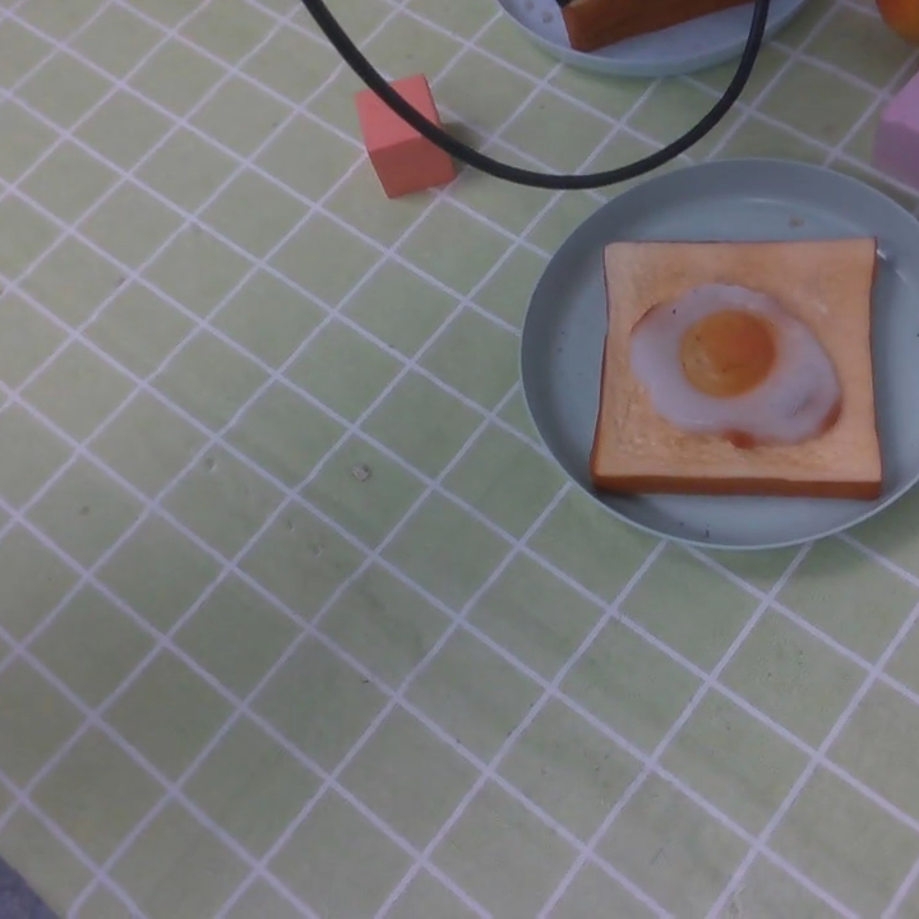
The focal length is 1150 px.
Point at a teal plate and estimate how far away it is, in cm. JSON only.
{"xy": [733, 199], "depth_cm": 53.5}
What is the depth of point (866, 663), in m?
0.446
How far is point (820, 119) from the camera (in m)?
0.557
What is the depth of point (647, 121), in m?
0.572
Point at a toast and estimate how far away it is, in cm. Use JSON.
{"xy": [654, 457], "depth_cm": 47.2}
